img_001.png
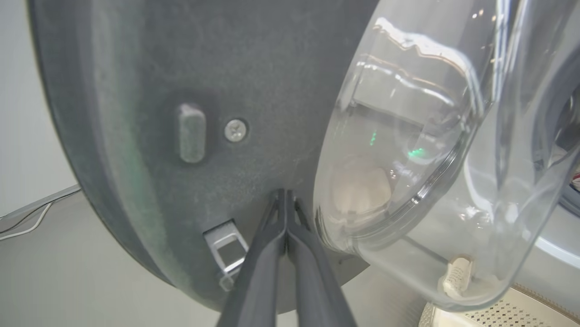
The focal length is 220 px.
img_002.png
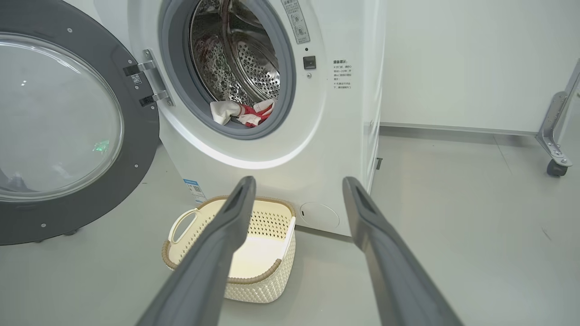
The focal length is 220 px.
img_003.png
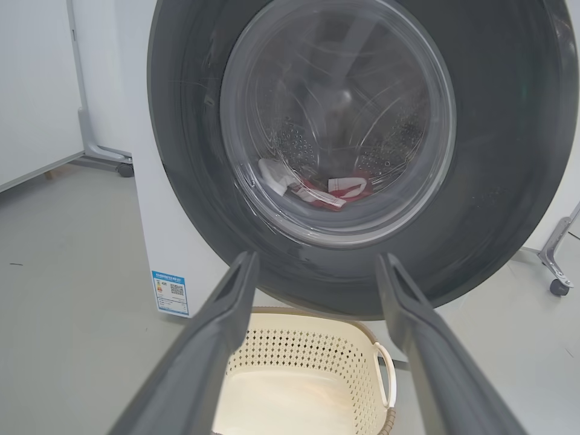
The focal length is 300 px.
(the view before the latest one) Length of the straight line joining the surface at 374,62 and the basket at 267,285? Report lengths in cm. approx 45.3 centimetres
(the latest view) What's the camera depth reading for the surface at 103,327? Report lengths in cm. Around 61.3 centimetres.
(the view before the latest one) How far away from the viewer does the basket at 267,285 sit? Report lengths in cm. It's about 41.8 centimetres away.
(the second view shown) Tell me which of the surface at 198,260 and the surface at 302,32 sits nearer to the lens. the surface at 198,260
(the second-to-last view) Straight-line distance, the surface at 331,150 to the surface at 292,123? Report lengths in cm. Approximately 9.4 centimetres.
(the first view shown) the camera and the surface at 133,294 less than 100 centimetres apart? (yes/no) Yes
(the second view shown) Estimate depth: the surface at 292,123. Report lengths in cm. 45.0 centimetres or so.
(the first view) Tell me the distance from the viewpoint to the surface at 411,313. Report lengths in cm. The surface at 411,313 sits about 44.1 centimetres away.
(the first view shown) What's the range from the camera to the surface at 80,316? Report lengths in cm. It's about 42.5 centimetres away.
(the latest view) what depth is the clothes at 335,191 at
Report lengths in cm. The camera is 49.6 centimetres from the clothes at 335,191.
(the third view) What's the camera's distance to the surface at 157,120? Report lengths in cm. Approximately 40.2 centimetres.
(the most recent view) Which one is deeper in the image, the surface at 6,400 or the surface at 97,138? It would be the surface at 97,138.
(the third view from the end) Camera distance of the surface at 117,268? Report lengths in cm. Around 49.9 centimetres.
